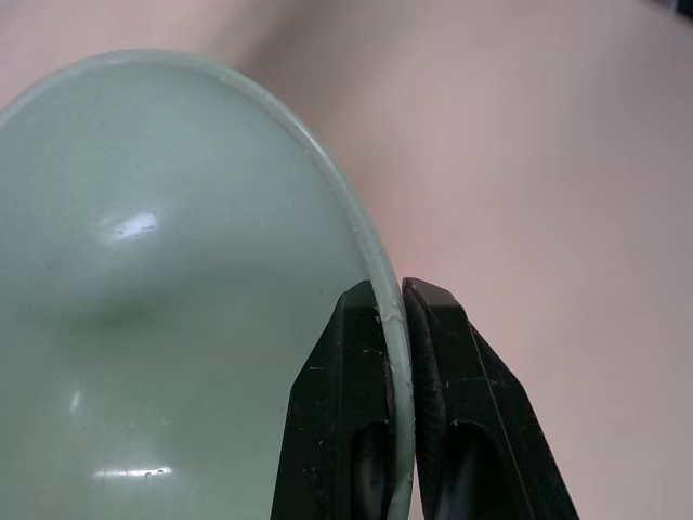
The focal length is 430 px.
Of the two, the spot at pixel column 276, row 337 and the spot at pixel column 454, row 321, the farther is the spot at pixel column 276, row 337.
Measured in 3D, the distance from the spot at pixel column 454, row 321 to the spot at pixel column 235, row 390 is 7.4 cm.
The direct distance between the spot at pixel column 275, row 196 and the spot at pixel column 416, row 315 works out to 5.2 cm.
Ranking the spot at pixel column 238, row 308 and the spot at pixel column 368, row 340 by depth, the farther comes out as the spot at pixel column 238, row 308.
The camera sees the spot at pixel column 275, row 196 at a depth of 10.8 cm.
The distance from the spot at pixel column 368, row 340 to the spot at pixel column 238, row 308 is 6.1 cm.
In camera coordinates, the spot at pixel column 416, row 315 has a depth of 7.4 cm.
